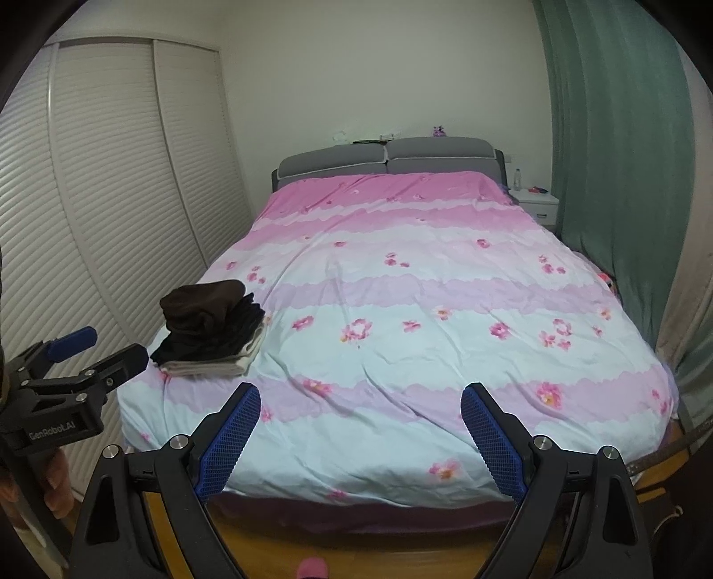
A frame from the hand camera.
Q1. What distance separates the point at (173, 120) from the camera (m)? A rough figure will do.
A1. about 1.22 m

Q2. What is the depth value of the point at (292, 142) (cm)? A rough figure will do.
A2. about 204 cm

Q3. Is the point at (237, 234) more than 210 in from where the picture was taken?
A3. no

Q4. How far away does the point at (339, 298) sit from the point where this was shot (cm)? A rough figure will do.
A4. about 84 cm

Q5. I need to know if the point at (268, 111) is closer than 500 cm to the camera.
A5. yes

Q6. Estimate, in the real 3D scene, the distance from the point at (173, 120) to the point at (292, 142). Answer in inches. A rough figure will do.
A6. about 42 in

